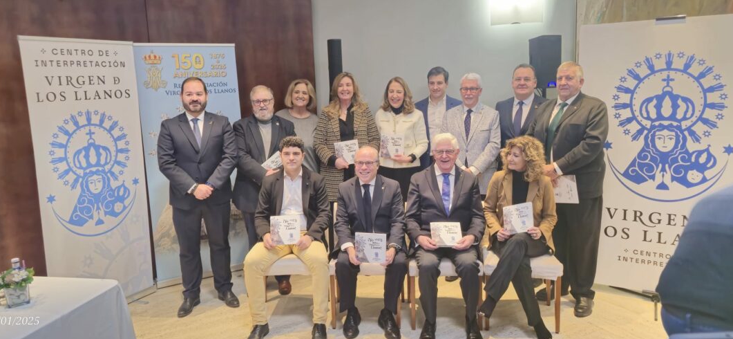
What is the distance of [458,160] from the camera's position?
3.91 metres

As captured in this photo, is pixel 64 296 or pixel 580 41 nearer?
pixel 64 296

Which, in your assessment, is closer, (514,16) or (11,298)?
(11,298)

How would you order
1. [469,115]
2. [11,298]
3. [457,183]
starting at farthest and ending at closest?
1. [469,115]
2. [457,183]
3. [11,298]

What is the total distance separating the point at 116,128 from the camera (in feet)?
11.9

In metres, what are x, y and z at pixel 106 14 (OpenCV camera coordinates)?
(-1.94, -1.15, 3.71)

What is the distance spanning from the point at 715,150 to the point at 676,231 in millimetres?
587

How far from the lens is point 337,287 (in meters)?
3.59

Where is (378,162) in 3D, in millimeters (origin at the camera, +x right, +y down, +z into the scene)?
(92, -54, 3707)

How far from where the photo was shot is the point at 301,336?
10.7 ft

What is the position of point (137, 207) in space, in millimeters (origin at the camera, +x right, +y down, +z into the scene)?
(-1768, 291, 3850)

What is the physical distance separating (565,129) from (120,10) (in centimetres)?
338

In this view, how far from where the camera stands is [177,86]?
13.1 ft

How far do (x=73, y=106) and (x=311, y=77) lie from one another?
210 cm

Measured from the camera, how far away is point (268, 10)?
452cm

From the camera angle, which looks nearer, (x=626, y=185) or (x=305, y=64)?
(x=626, y=185)

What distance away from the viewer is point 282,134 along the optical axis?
3917mm

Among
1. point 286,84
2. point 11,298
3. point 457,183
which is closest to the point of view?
point 11,298

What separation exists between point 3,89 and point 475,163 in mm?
3276

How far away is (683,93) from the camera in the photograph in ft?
10.6

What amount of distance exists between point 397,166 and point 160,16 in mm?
2271

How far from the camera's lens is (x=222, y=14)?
14.1 ft

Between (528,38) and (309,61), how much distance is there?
2.12 meters
